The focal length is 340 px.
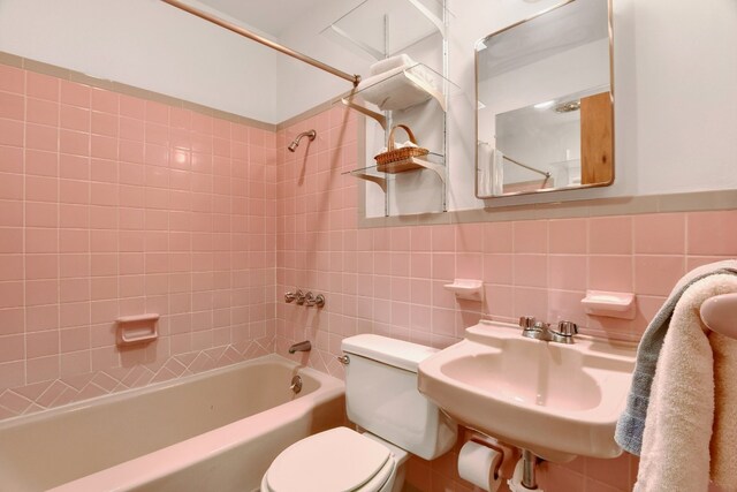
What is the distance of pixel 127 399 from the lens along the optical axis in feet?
5.35

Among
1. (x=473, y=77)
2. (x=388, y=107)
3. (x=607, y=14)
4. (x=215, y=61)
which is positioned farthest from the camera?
(x=215, y=61)

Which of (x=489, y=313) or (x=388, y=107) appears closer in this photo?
(x=489, y=313)

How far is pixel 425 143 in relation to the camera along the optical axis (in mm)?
1464

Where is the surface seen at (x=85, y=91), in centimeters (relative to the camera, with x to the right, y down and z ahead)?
(-131, -72, 157)

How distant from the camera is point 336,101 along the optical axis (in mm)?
1827

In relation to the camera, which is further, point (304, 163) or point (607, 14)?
point (304, 163)

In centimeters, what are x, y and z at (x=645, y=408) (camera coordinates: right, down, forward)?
(46, 27, 56)

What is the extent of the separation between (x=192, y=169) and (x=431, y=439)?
178 cm

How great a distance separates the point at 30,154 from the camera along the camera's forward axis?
1.45 metres

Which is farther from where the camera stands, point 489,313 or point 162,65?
point 162,65

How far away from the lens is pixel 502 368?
1104 mm

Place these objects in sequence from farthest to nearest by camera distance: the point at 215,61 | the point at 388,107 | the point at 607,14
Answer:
the point at 215,61 > the point at 388,107 > the point at 607,14

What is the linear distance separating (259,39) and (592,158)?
49.5 inches

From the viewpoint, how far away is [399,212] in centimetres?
155

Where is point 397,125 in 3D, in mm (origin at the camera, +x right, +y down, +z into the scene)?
(127, -525, 1473)

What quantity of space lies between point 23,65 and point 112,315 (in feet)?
3.73

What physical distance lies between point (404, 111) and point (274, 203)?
1.11 m

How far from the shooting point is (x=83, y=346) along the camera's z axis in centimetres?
157

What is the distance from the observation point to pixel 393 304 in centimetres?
155

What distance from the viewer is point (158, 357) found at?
1.78 metres

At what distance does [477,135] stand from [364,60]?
791mm

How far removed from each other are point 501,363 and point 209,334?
1601 millimetres
